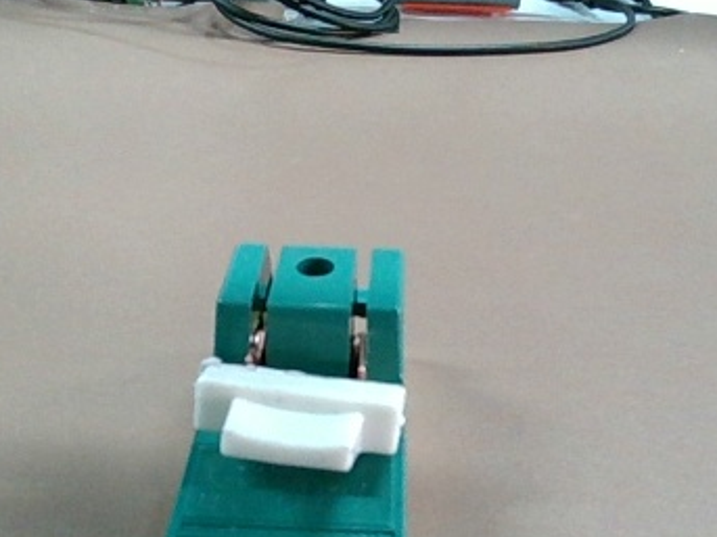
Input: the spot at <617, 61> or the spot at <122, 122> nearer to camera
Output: the spot at <122, 122>
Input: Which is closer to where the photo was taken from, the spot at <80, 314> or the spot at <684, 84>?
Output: the spot at <80, 314>
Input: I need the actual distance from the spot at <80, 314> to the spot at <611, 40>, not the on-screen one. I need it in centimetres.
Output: 40.7 centimeters
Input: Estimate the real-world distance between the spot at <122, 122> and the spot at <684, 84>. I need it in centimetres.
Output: 30.3 centimeters
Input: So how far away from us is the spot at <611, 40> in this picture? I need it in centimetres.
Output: 53.3 centimeters
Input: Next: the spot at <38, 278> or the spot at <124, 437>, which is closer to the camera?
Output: the spot at <124, 437>
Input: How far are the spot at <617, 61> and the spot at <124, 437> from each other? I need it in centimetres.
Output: 39.5 centimeters
